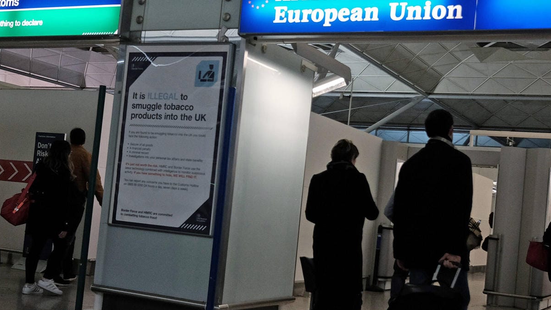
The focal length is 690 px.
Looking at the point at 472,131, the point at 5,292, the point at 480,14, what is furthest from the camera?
the point at 472,131

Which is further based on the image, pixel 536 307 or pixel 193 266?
pixel 536 307

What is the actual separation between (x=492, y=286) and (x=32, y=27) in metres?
7.37

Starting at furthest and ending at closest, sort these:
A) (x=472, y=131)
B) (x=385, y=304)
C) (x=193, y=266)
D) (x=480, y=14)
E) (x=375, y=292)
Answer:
(x=472, y=131) > (x=375, y=292) > (x=385, y=304) > (x=193, y=266) > (x=480, y=14)

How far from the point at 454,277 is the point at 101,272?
3575mm

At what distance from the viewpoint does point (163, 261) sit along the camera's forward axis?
19.7 feet

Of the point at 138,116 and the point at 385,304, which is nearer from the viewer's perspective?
the point at 138,116

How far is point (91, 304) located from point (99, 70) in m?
21.7

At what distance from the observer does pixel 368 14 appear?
521cm

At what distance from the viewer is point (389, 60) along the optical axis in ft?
68.4

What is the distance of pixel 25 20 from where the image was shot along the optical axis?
23.2ft

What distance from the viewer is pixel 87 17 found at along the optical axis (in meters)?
6.62

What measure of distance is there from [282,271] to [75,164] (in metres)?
2.90

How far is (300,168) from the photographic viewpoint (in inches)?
264

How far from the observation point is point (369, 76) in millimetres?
24410

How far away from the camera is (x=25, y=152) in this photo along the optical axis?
34.2ft

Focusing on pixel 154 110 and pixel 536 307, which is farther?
pixel 536 307

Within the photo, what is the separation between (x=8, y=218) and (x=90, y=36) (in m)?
2.55

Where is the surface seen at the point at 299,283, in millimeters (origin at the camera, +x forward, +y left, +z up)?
(9588, -331, -1801)

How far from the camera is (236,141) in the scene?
577 cm

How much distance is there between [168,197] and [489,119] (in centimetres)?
2726

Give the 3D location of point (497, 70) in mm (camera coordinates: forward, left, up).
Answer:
(22774, -7444, 2834)

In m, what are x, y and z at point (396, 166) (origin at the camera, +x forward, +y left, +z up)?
(11.67, -2.07, -0.19)
